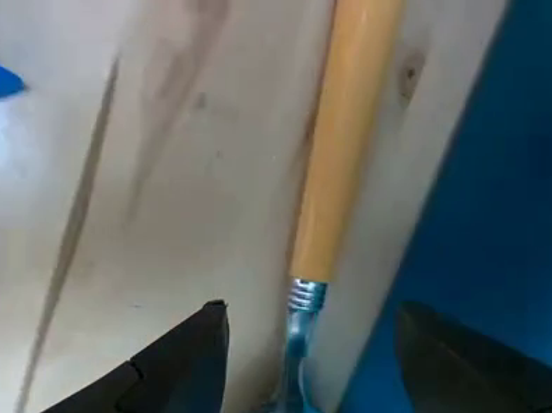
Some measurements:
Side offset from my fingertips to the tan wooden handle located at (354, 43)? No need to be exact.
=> Right: 0.01 m
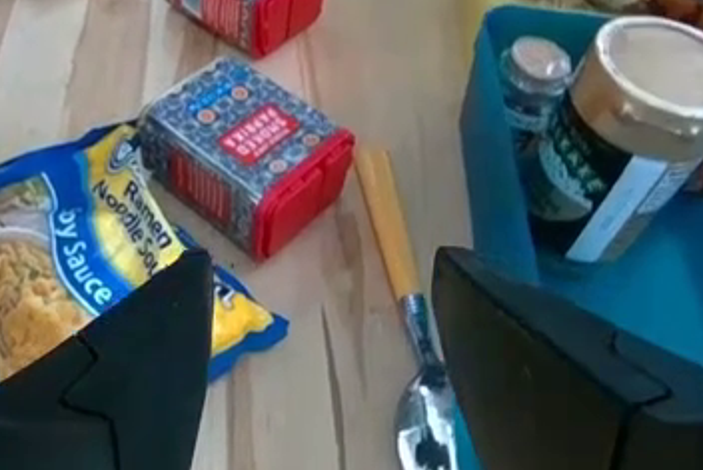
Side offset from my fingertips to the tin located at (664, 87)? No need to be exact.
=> Right: 0.13 m
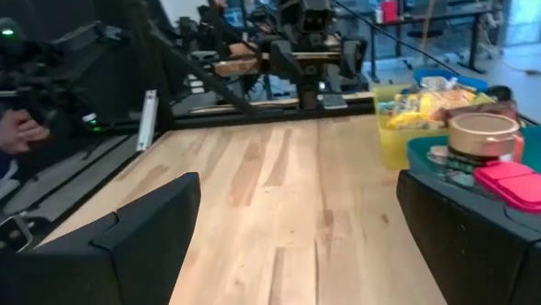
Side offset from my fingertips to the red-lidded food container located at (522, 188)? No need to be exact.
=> Right: 0.19 m
